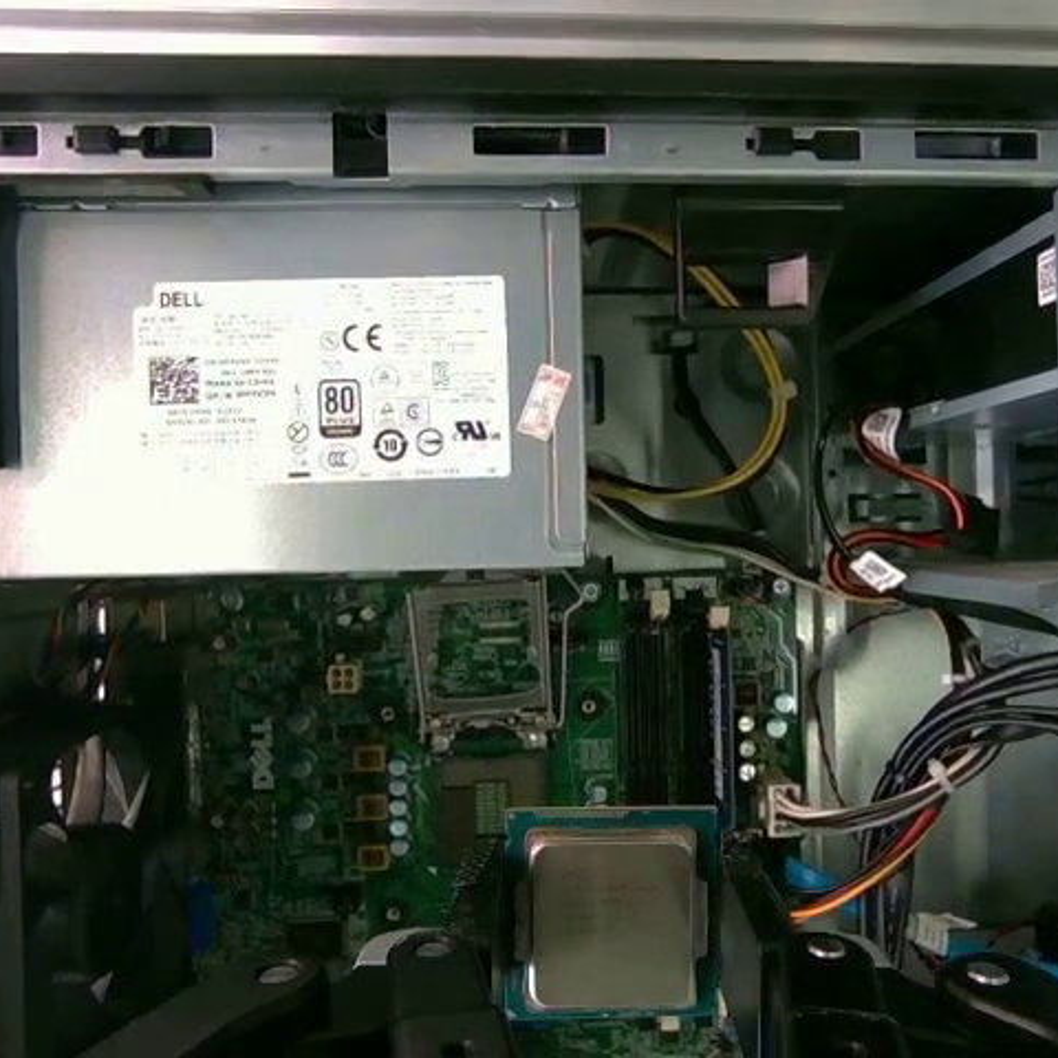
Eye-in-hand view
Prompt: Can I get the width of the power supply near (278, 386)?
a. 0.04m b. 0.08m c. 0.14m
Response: b. 0.08m

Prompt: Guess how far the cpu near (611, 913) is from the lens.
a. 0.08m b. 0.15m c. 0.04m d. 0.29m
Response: b. 0.15m

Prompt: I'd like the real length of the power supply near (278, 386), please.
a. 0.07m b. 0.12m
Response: b. 0.12m

